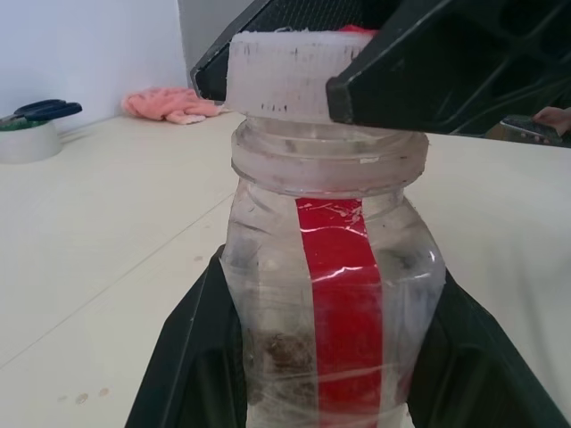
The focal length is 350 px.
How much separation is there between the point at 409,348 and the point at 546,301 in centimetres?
25.6

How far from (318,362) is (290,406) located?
13 millimetres

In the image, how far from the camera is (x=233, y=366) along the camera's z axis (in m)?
0.062

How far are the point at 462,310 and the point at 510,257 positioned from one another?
28.4cm

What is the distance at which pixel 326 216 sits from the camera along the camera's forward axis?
0.062m

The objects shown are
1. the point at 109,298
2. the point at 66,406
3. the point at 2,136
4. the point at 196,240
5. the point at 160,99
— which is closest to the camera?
the point at 66,406

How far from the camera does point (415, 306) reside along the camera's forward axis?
60 mm

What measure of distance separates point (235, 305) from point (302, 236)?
0.060 feet

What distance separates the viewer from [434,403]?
0.064 meters

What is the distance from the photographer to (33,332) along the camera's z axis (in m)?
0.231

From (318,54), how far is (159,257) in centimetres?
27.9

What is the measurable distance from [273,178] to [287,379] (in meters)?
0.037

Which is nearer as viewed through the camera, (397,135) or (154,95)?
(397,135)

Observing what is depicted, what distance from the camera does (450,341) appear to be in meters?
0.058

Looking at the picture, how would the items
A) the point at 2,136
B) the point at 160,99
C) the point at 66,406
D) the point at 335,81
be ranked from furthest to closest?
1. the point at 160,99
2. the point at 2,136
3. the point at 66,406
4. the point at 335,81

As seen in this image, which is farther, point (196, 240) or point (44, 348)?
point (196, 240)

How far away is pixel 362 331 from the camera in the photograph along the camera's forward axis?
6.0 cm

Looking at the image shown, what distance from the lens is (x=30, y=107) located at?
0.536 meters

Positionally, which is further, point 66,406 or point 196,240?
point 196,240

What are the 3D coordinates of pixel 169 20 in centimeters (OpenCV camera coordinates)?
(-25.8, -43.1, 76.7)

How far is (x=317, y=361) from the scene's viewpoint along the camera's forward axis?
6.2 cm

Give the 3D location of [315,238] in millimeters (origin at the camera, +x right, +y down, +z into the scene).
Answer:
(5, 4, 61)

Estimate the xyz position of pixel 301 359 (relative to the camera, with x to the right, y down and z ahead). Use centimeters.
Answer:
(0.3, 2.6, 6.3)
